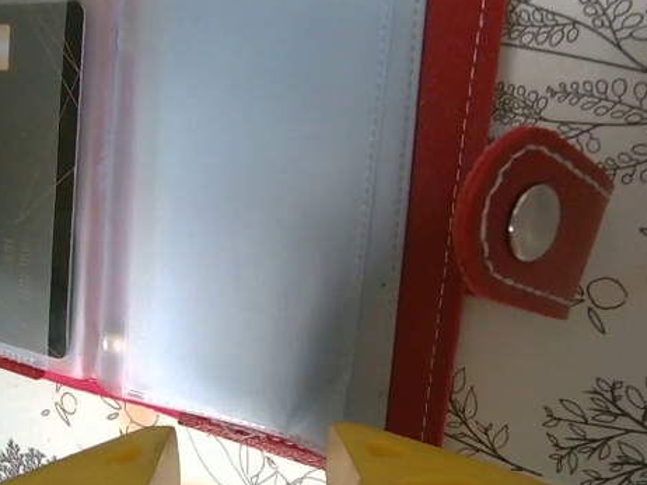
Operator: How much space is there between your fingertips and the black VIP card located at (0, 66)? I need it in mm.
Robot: I'd put it at 110mm.
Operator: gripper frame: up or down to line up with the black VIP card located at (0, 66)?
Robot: Go up.
